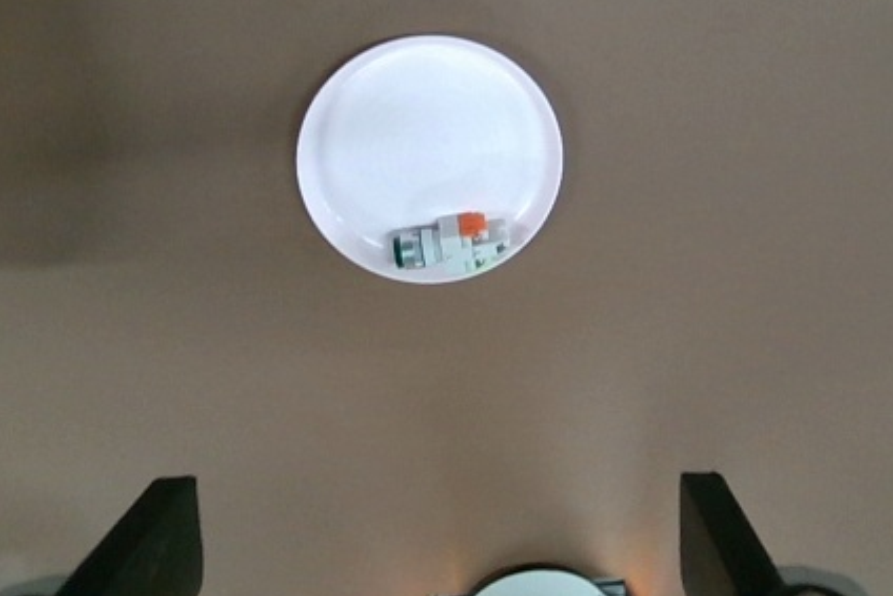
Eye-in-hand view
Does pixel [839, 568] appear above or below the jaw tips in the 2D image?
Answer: Pixel [839, 568] appears below the jaw tips in the 2D image.
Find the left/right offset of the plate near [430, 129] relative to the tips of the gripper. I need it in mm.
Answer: The sideways correction needed to align the end effector with the plate near [430, 129] is 29mm to the left.
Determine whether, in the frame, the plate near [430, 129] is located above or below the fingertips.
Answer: In the frame, the plate near [430, 129] is above the fingertips.
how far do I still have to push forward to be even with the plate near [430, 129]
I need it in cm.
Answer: The remaining forward travel before the fingers are even with the plate near [430, 129] is 42.0cm.
